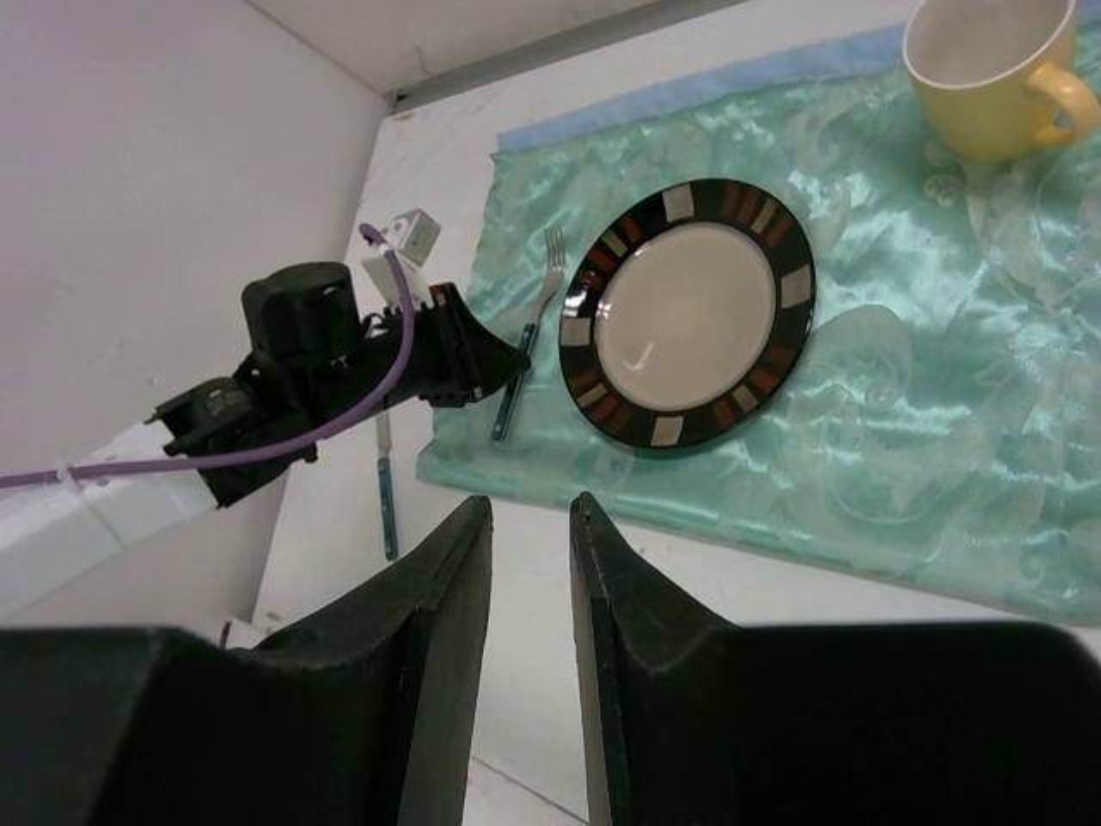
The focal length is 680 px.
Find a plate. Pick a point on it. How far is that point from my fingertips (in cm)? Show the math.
Where the fingertips would meet: at (529, 506), depth ~ 14.9 cm
Plate: at (690, 300), depth ~ 54.4 cm
Forward = object depth - fingertip depth = 54.4 - 14.9 = 39.5 cm
Right of the fingertips ~ 11.5 cm
Down from the fingertips ~ -11.3 cm
Total distance = sqrt(forward**2 + right**2 + down**2) = sqrt(39.5**2 + 11.5**2 + (-11.3)**2) = 42.7 cm
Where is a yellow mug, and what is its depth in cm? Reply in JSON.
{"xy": [988, 61], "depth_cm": 39.7}
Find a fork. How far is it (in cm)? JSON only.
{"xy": [556, 248], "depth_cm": 65.5}
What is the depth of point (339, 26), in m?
0.817
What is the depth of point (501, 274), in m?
0.697
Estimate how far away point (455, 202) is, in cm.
78.1
